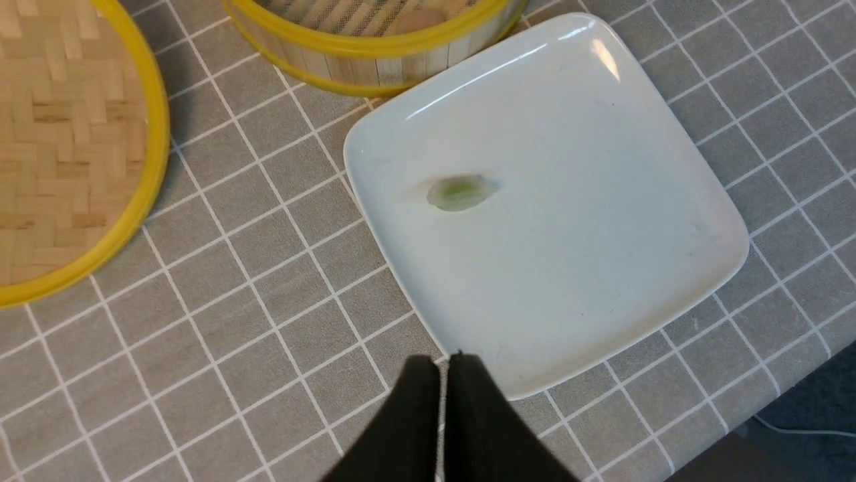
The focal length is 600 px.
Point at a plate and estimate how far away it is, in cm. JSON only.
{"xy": [545, 275], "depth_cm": 43.7}
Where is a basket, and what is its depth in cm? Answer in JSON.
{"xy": [349, 55], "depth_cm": 40.8}
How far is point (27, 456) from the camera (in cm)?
40.6
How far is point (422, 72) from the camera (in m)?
0.44
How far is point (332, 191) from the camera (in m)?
0.45
